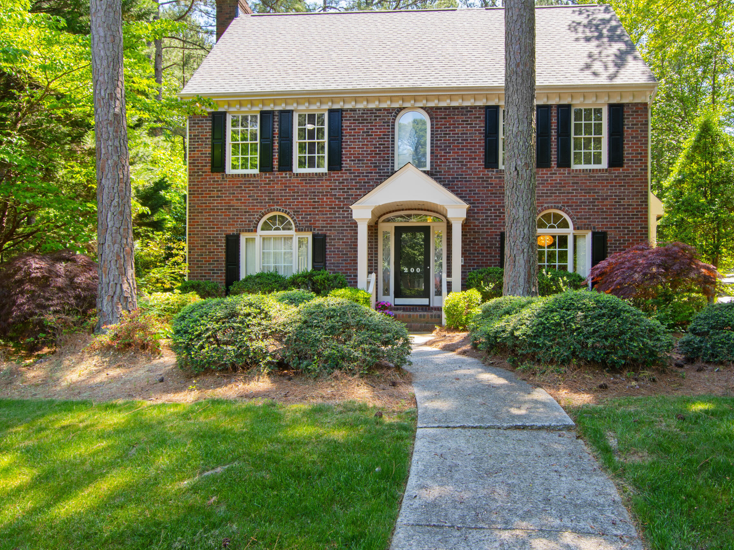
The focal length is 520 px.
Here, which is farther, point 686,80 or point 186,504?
point 686,80

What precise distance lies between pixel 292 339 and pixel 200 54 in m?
23.6

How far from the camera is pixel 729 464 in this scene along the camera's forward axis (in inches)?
122

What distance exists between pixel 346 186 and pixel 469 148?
3096 mm

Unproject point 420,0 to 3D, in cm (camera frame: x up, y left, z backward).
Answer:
(1356, -269, -2523)

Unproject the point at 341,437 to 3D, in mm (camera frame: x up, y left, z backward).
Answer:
(-1215, 181, -3924)

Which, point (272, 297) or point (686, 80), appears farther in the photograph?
point (686, 80)

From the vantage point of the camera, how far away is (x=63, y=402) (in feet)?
18.3

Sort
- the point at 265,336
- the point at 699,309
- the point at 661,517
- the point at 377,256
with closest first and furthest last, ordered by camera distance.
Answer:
the point at 661,517 < the point at 265,336 < the point at 699,309 < the point at 377,256

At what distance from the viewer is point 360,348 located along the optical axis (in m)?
5.71

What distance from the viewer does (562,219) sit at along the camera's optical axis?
38.9 feet

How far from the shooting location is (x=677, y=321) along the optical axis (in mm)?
8419

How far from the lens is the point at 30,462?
3.81 metres

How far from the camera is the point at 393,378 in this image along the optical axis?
568 centimetres

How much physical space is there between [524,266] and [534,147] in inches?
73.3

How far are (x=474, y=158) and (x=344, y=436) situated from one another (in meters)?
9.49

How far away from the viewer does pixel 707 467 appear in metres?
3.14

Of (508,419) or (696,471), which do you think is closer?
(696,471)

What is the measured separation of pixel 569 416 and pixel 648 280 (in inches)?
195

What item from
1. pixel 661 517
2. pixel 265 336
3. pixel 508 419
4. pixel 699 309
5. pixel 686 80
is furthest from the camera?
pixel 686 80

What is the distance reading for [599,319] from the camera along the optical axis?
5.49 m

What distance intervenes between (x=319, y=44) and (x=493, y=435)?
13149 mm

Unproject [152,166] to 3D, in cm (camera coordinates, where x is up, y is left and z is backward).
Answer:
(353, 690, -1746)
